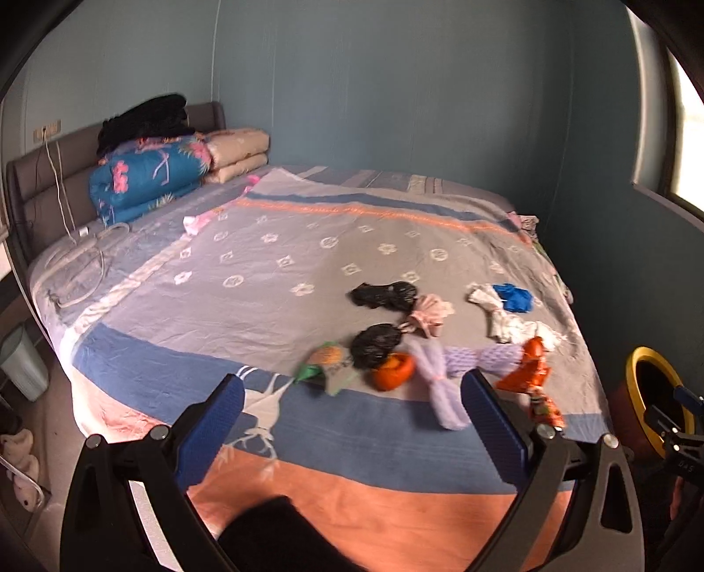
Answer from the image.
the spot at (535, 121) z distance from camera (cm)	112.0
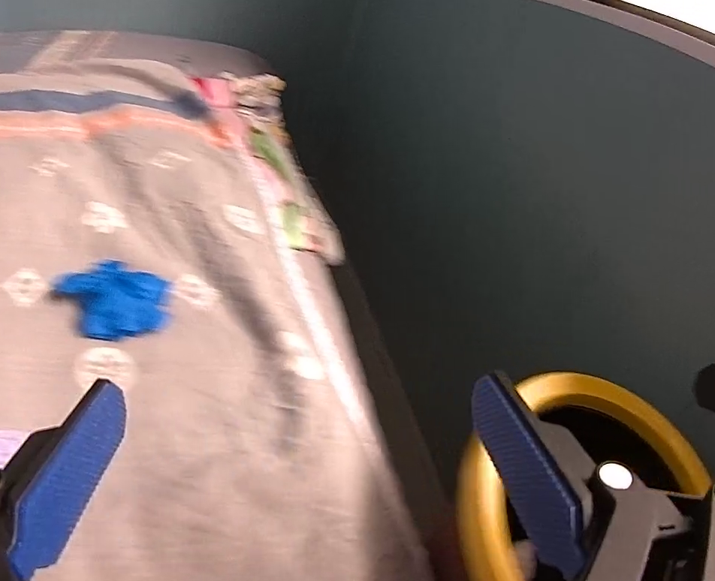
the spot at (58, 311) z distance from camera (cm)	33.9
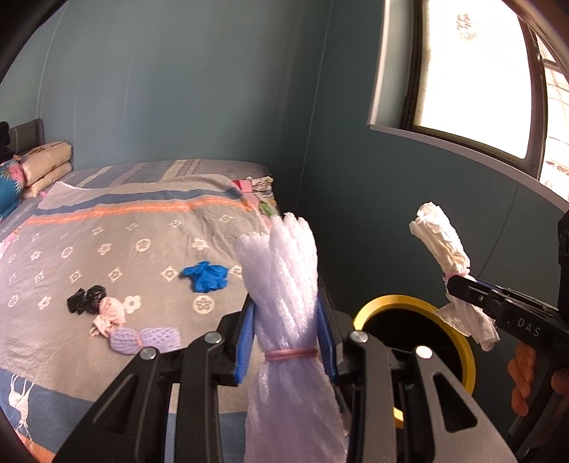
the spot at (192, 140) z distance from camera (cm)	141.3
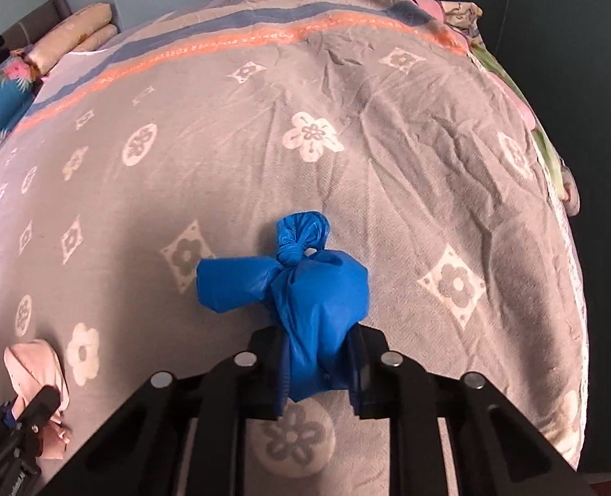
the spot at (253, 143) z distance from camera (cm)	19.1
